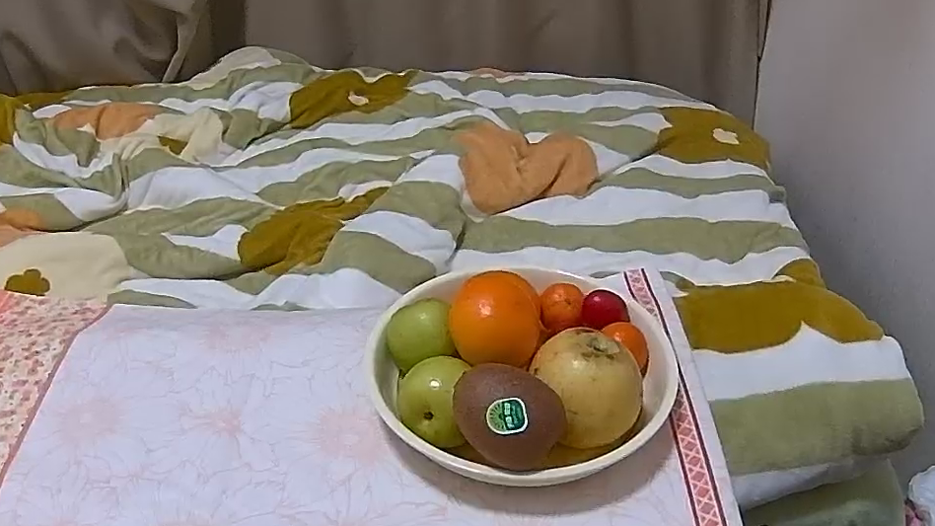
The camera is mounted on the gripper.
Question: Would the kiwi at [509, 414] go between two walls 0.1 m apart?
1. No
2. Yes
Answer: 2

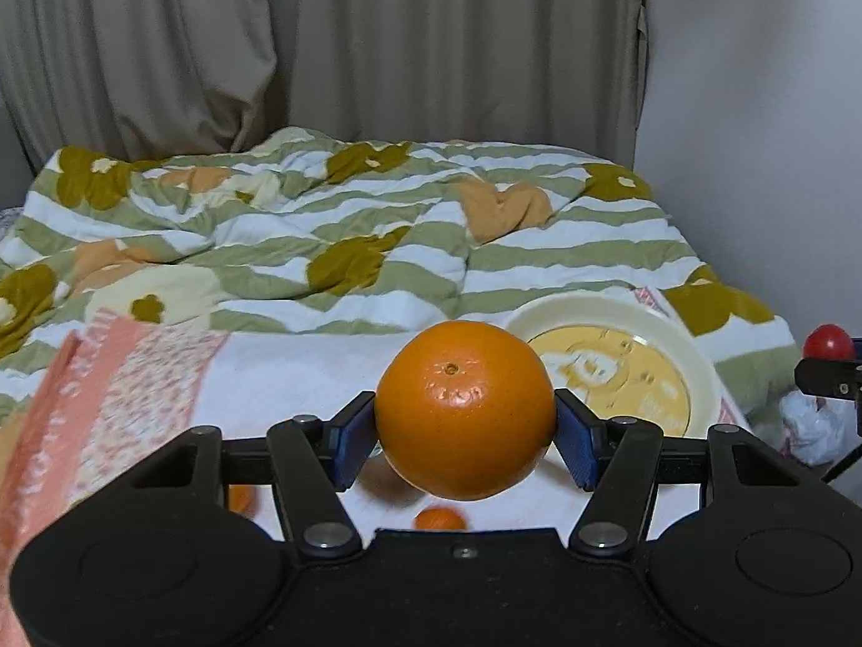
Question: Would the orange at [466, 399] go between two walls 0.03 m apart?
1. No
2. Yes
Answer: 1

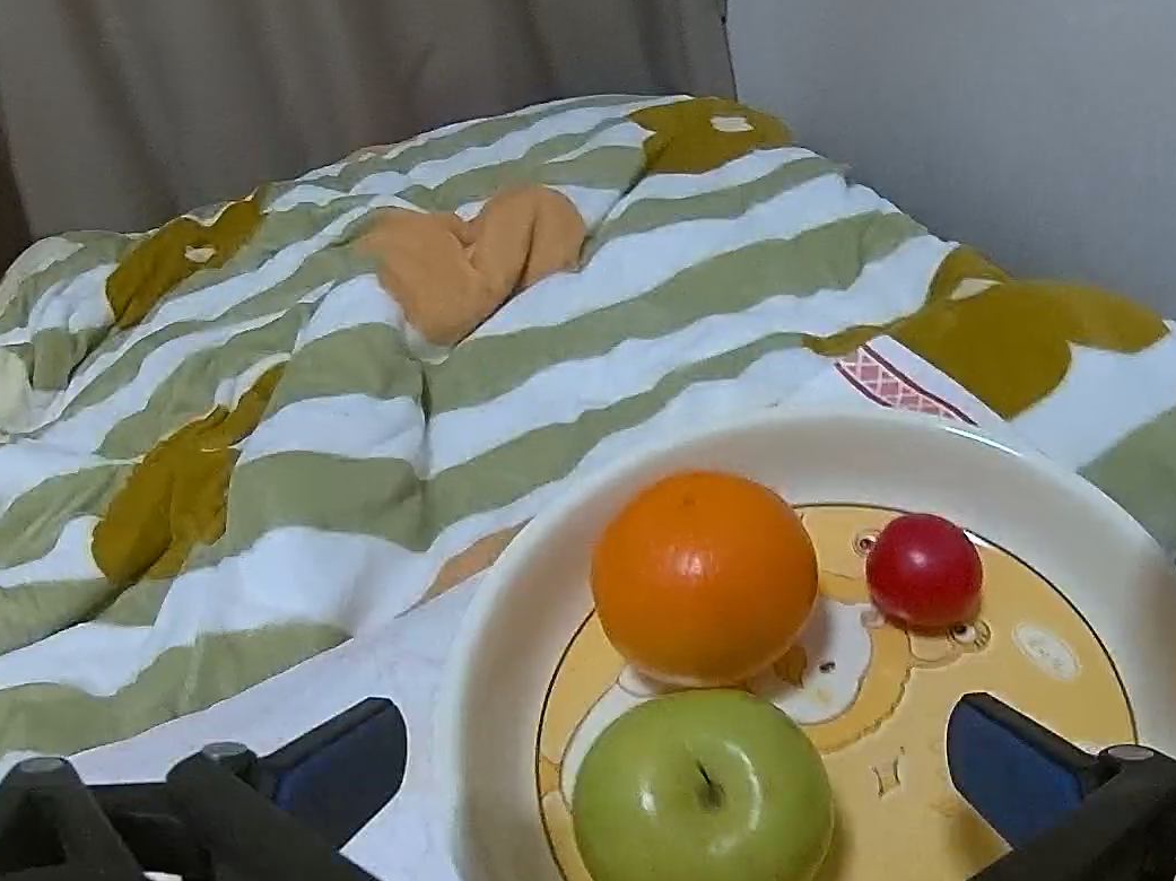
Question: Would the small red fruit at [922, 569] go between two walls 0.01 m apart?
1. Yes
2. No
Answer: 2

